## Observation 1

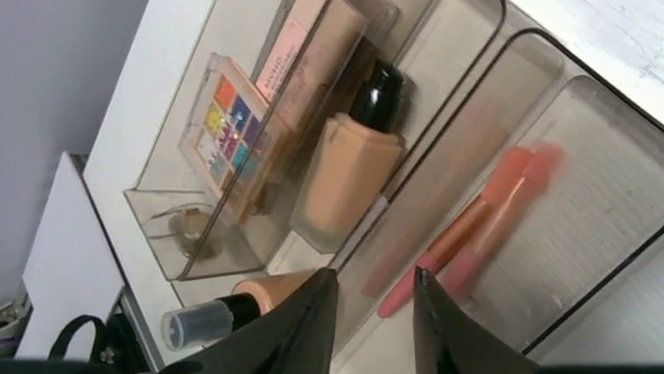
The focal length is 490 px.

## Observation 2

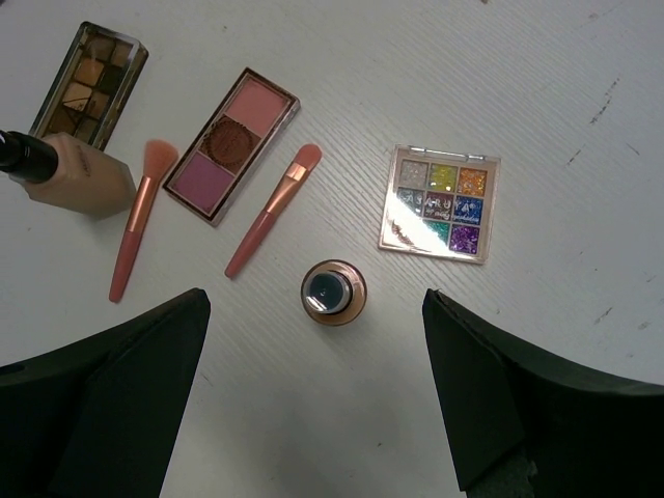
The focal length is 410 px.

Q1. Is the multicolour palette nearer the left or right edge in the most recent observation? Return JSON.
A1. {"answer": "right"}

